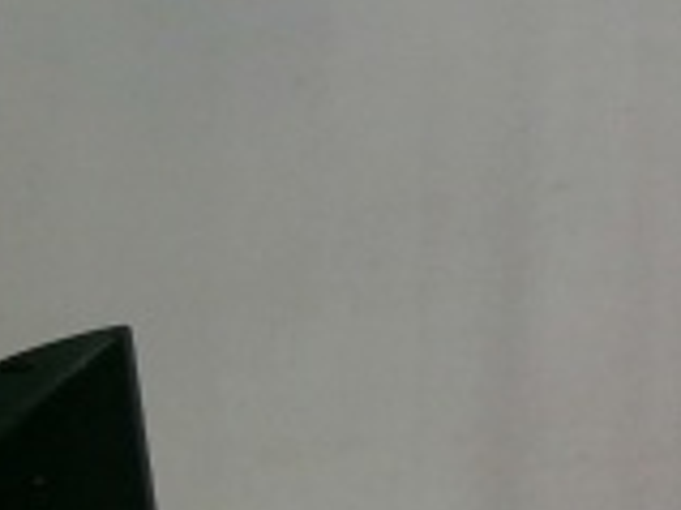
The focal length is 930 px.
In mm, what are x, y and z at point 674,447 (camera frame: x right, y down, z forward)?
(82, 47, 217)

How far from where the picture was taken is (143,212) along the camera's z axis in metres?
0.235

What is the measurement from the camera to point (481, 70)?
0.223 m

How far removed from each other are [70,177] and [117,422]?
155 mm

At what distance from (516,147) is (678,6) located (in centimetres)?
5.2

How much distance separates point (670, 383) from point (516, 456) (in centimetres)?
4.2

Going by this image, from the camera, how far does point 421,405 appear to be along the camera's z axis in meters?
0.226

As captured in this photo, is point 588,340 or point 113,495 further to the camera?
point 588,340

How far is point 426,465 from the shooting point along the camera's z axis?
226 millimetres

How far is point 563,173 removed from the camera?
22.1cm

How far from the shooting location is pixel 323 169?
229 mm

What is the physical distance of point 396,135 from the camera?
0.226 meters

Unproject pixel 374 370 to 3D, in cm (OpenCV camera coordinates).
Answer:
(0.9, 2.8, 22.7)

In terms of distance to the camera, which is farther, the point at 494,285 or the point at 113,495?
the point at 494,285

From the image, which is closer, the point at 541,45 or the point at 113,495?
the point at 113,495

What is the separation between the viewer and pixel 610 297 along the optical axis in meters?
0.219

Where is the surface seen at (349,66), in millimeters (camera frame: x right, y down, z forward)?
(3, -45, 228)

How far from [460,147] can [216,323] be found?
0.072 meters

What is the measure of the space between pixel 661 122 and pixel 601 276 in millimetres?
40

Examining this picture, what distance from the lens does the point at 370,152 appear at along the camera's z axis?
0.227 metres

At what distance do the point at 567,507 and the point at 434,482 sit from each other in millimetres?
33
